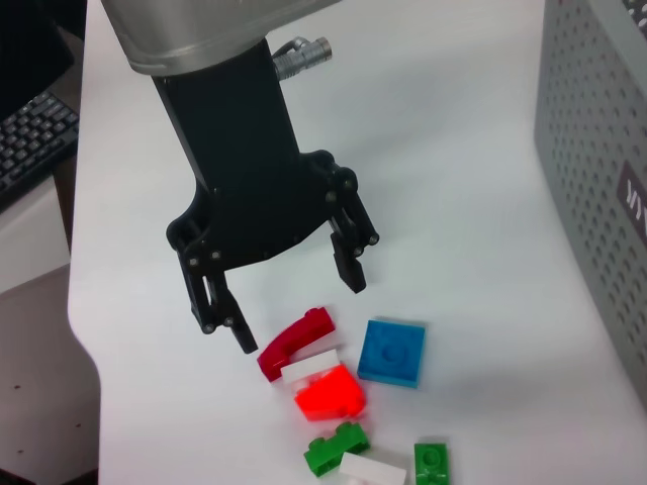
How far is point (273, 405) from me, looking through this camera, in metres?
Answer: About 0.331 m
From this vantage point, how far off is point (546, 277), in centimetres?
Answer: About 33.9 cm
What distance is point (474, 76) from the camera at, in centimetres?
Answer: About 43.0 cm
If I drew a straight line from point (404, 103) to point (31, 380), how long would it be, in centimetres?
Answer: About 63.9 cm
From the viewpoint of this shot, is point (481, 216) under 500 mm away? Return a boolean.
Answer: True
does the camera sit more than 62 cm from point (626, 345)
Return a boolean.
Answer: False
